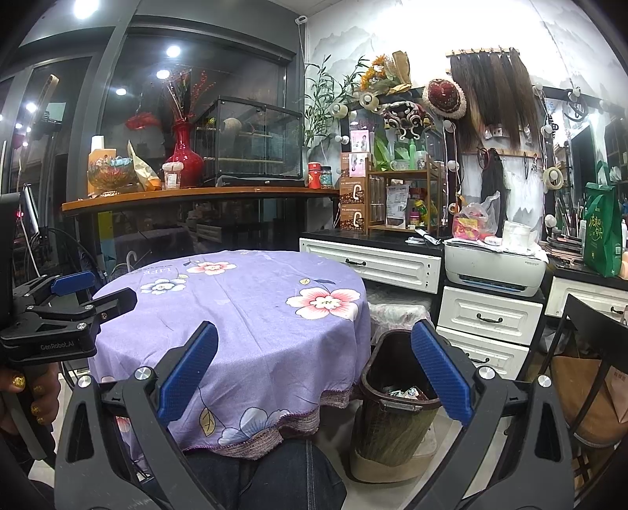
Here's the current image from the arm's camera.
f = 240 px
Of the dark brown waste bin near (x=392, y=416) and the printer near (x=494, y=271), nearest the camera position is the dark brown waste bin.
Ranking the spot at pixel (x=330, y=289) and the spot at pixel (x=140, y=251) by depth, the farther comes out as the spot at pixel (x=140, y=251).
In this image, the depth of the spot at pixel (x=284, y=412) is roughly 0.318 m.
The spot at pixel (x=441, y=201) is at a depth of 1.085 m.
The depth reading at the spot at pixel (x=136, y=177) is 0.814 m.
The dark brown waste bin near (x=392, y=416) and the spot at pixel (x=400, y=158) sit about 1.272 m from each other.
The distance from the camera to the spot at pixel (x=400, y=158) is 1.250 m.
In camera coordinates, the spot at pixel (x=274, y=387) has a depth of 0.309 m.
